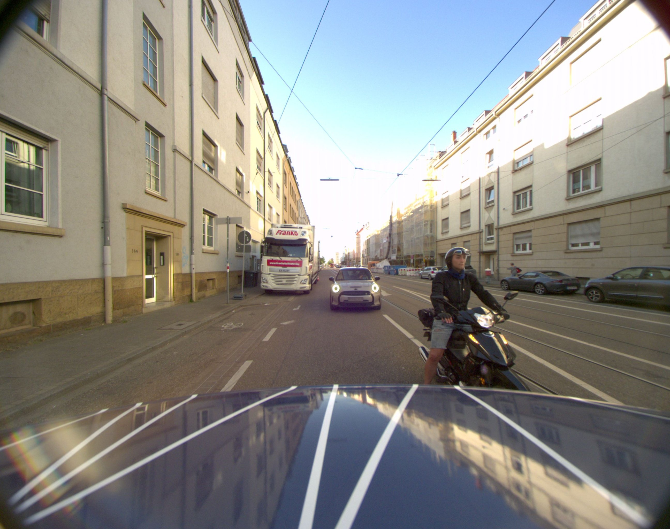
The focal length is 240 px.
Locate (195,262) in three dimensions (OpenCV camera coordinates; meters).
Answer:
(-5.70, -0.17, 9.51)

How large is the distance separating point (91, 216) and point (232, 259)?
26.3 feet

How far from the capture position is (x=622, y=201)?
38.1 feet

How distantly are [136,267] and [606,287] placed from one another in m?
16.3

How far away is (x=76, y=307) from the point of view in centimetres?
493

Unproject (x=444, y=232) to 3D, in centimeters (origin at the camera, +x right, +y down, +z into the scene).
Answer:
(1338, -423, 2903)

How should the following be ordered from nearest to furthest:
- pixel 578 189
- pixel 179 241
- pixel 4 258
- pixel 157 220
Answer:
pixel 4 258 → pixel 157 220 → pixel 179 241 → pixel 578 189

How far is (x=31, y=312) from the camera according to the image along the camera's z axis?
13.9 ft

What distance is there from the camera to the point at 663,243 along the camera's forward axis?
10281 mm

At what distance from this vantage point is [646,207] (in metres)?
10.8

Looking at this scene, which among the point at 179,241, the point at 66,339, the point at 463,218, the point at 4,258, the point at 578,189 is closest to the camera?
the point at 4,258

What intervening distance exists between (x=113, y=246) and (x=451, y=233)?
1146 inches

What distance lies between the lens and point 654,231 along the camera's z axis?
34.6ft

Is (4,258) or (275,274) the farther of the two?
(275,274)

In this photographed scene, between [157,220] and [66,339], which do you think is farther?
[157,220]

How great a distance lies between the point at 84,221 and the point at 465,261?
27.4 m

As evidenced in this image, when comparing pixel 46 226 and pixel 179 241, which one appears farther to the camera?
pixel 179 241

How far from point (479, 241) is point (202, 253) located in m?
23.1

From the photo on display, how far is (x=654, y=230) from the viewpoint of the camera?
10555 mm

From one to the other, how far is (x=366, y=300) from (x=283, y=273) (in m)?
5.45

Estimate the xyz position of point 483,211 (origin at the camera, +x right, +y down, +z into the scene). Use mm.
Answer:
(13821, -5158, 22039)

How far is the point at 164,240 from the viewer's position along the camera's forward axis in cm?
778

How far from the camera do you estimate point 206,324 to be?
6.35 metres
